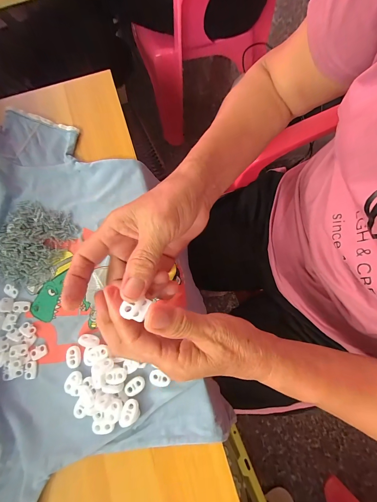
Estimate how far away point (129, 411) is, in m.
0.24
